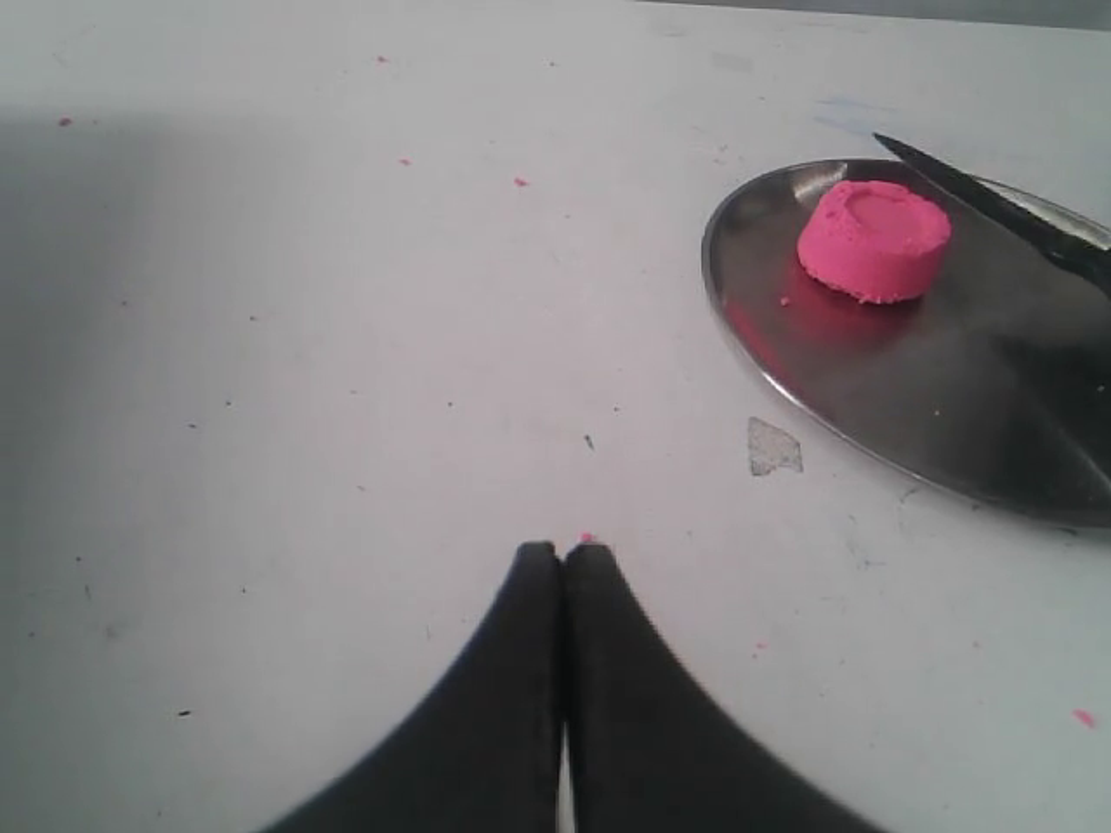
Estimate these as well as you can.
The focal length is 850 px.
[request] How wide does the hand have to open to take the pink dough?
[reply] roughly 0.063 metres
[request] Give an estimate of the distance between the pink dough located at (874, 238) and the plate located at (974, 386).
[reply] I'd say 0.080 metres.
